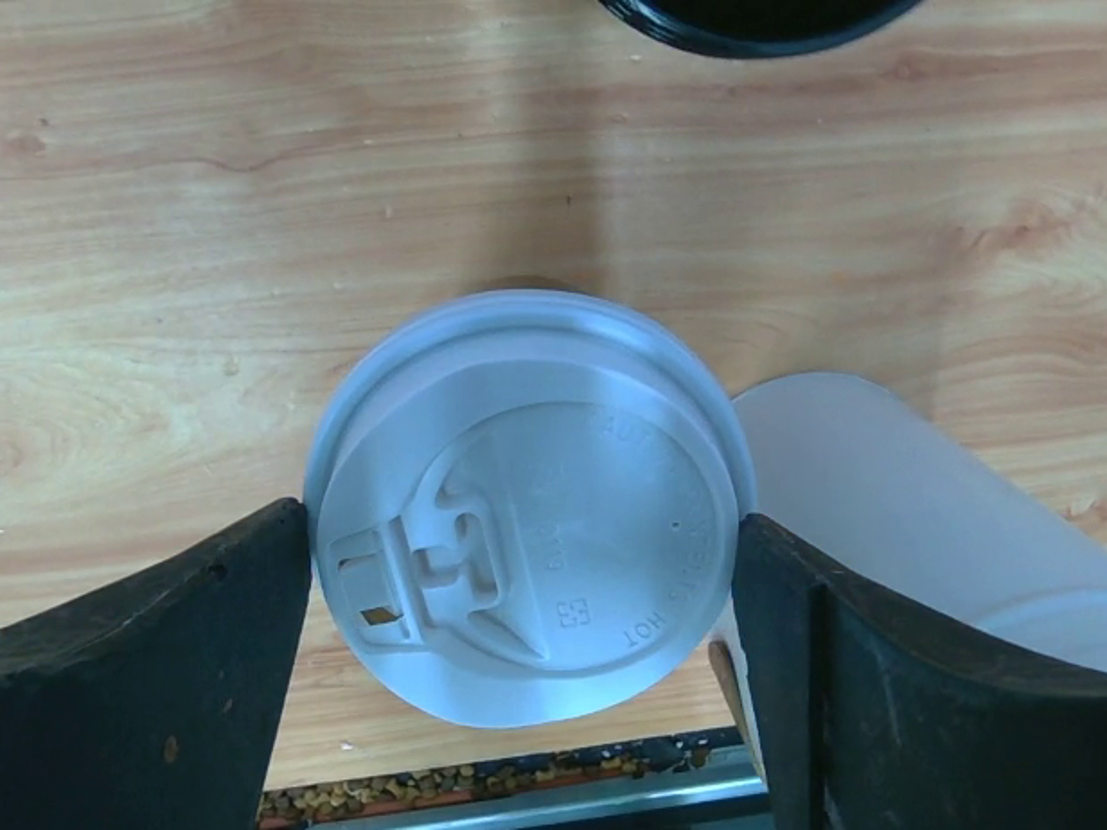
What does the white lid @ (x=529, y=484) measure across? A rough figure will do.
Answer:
about 0.08m
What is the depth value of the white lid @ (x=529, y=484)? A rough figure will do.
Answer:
about 0.13m
